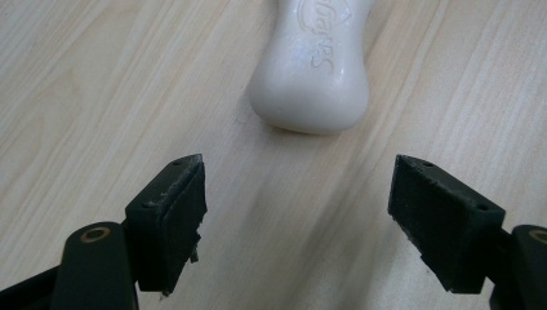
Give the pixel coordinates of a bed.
not in this picture
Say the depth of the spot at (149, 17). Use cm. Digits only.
16.3
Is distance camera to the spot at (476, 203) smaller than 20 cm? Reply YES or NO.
YES
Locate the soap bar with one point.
(312, 71)
